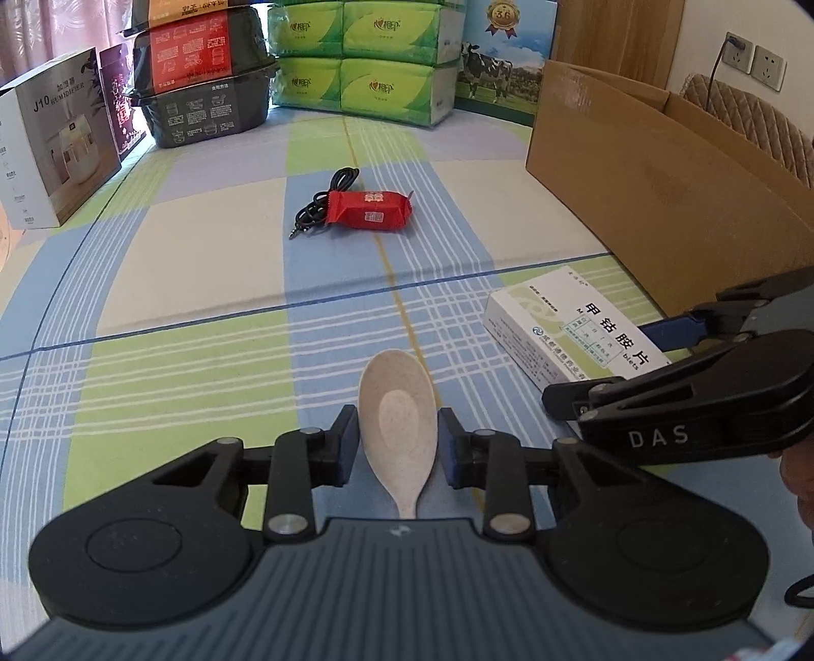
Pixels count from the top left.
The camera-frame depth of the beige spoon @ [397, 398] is 15.7 cm.
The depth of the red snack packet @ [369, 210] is 26.3 cm.
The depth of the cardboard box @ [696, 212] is 18.2 cm.
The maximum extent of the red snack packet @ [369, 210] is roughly 6.3 cm.
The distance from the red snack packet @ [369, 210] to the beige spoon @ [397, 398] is 15.6 cm.
